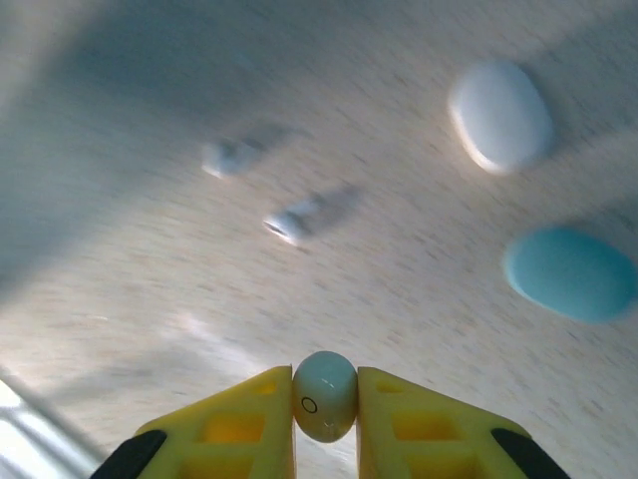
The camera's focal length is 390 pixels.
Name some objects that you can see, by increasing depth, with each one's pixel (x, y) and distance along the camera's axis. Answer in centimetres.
1. turquoise oval soap: [567, 271], 19.0 cm
2. silver metal object: [291, 224], 23.8 cm
3. silver metal object: [225, 158], 25.2 cm
4. silver metal object: [35, 444], 27.6 cm

